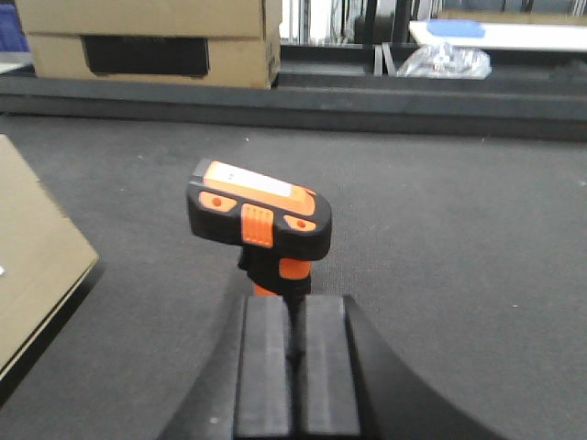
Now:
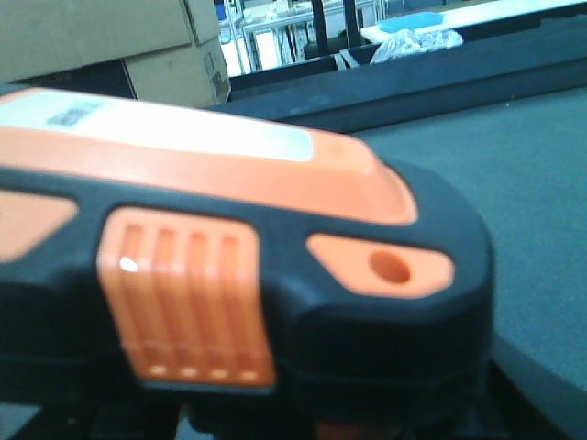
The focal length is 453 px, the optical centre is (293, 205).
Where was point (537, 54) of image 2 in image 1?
[513, 108]
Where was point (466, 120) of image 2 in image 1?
[447, 144]
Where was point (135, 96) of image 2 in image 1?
[208, 68]
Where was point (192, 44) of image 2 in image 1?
[260, 38]
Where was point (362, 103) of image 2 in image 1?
[376, 113]
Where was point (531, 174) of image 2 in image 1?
[466, 196]
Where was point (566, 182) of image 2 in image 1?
[484, 206]
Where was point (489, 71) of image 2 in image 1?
[475, 111]
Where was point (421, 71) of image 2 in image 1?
[425, 100]
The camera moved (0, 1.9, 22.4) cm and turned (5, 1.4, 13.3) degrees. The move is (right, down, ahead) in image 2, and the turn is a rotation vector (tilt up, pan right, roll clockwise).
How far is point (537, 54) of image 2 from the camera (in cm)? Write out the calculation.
In image 1: (513, 108)
Lens distortion: small
Without the rotation = (513, 108) rotated by (-5, -1.4, -13.3) degrees = (473, 104)
Parallax in x = 473 − 537 = -64 px
Pixels from centre = 473 − 293 = 180 px
Depth = (focal length × move right − pixels from centre × move ahead) / parallax = (453 × 0 − 180 × 22.4) / (-64) = (0 − 4032) / (-64) = -4032 / (-64) = 63.0 cm
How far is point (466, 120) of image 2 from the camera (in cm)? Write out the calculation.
In image 1: (447, 144)
Lens distortion: small
Without the rotation = (447, 144) rotated by (-5, -1.4, -13.3) degrees = (420, 152)
Parallax in x = 420 − 466 = -46 px
Pixels from centre = 420 − 293 = 127 px
Depth = (focal length × move right − pixels from centre × move ahead) / parallax = (453 × 0 − 127 × 22.4) / (-46) = (0 − 2844.8) / (-46) = -2844.8 / (-46) = 61.8 cm
